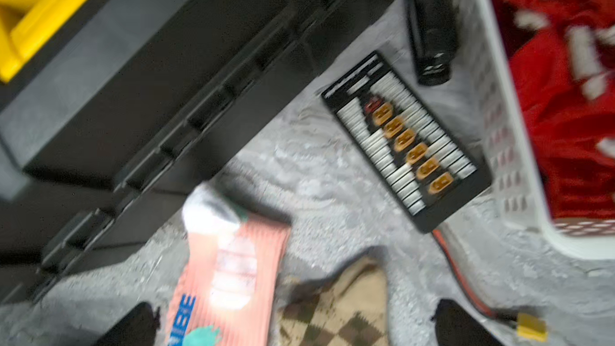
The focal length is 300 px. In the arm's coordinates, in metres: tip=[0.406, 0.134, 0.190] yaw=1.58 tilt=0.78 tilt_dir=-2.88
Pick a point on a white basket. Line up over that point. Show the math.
White basket: at (501, 146)
Spot straight below the gripper: (348, 272)
Gap right in the image ≈ 0.113 m
Gap up in the image ≈ 0.082 m
Image right, in the arm's axes = (cos(yaw), sin(yaw)) = (cos(1.58), sin(1.58)) = (-0.009, 1.000)
Image up, in the arm's axes = (-sin(yaw), cos(yaw)) = (-1.000, -0.009)
Move = gap right · image right + gap up · image up = 0.113 · (-0.009, 1.000) + 0.082 · (-1.000, -0.009) = (-0.083, 0.112) m
Target = tip + move = (0.406, 0.134) + (-0.083, 0.112) = (0.323, 0.246) m
Distance to move = √((-0.083)² + 0.112²) = 0.139 m
Already lined up (within 0.02 m)? 0.139 ≥ 0.02, so no
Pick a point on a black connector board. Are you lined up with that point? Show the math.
Black connector board: at (406, 139)
Spot straight below the gripper: (348, 272)
Gap right in the image ≈ 0.053 m
Gap up in the image ≈ 0.100 m
Image right, in the arm's axes = (cos(yaw), sin(yaw)) = (cos(1.58), sin(1.58)) = (-0.009, 1.000)
Image up, in the arm's axes = (-sin(yaw), cos(yaw)) = (-1.000, -0.009)
Move = gap right · image right + gap up · image up = 0.053 · (-0.009, 1.000) + 0.100 · (-1.000, -0.009) = (-0.100, 0.052) m
Target = tip + move = (0.406, 0.134) + (-0.100, 0.052) = (0.306, 0.186) m
Distance to move = √((-0.100)² + 0.052²) = 0.113 m
Lined up (within 0.02 m)? 0.113 ≥ 0.02, so no
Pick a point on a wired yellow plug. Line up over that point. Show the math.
Wired yellow plug: at (531, 327)
Spot straight below the gripper: (348, 272)
Gap right in the image ≈ 0.127 m
Gap up in the image ≈ -0.031 m
Image right, in the arm's axes = (cos(yaw), sin(yaw)) = (cos(1.58), sin(1.58)) = (-0.009, 1.000)
Image up, in the arm's axes = (-sin(yaw), cos(yaw)) = (-1.000, -0.009)
Move = gap right · image right + gap up · image up = 0.127 · (-0.009, 1.000) + (-0.031) · (-1.000, -0.009) = (0.030, 0.127) m
Target = tip + move = (0.406, 0.134) + (0.030, 0.127) = (0.436, 0.261) m
Distance to move = √(0.030² + 0.127²) = 0.130 m
Already lined up (within 0.02 m)? 0.130 ≥ 0.02, so no
